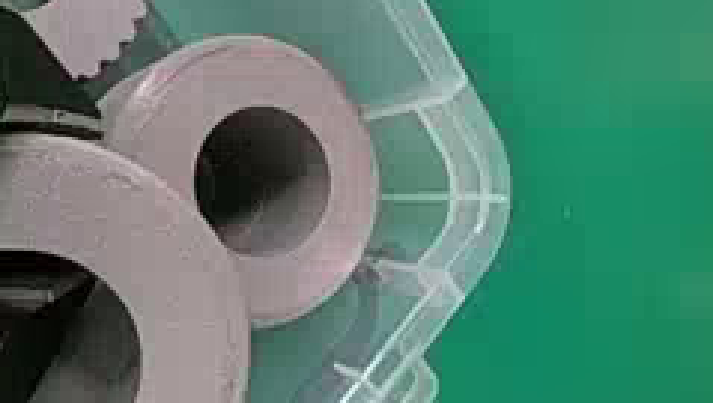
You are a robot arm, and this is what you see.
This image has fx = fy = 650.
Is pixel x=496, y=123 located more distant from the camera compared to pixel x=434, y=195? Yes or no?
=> yes
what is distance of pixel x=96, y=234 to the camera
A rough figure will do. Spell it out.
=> fourteen centimetres
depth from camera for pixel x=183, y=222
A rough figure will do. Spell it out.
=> fifteen centimetres
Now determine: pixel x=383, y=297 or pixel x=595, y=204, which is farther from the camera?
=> pixel x=595, y=204
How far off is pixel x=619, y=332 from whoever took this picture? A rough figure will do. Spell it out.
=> fifty centimetres
